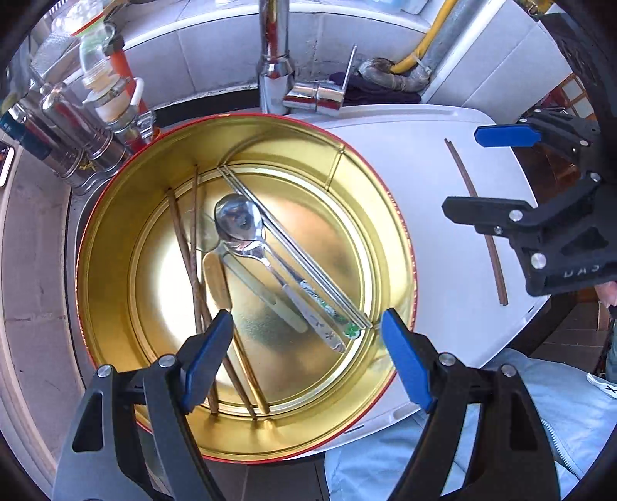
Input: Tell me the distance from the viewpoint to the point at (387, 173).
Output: About 10.1 inches.
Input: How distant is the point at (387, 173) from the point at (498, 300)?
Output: About 9.1 inches.
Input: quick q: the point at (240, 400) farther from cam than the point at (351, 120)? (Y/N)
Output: N.
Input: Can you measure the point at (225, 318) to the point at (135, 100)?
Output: About 8.6 inches.
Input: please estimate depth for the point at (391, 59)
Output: About 11.3 inches.
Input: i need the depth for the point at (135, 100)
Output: About 5.7 inches.
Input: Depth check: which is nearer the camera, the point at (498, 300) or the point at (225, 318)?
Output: The point at (225, 318).
